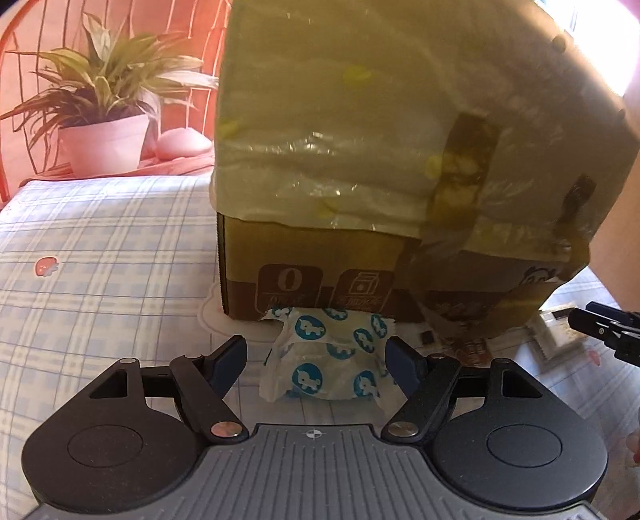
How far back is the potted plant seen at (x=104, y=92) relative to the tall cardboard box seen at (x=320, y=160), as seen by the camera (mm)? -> About 151 millimeters.
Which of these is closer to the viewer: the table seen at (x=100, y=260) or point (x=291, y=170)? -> Point (x=291, y=170) is closer.
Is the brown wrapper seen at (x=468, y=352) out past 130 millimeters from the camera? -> yes
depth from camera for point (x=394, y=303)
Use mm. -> I'd say 185 millimeters.
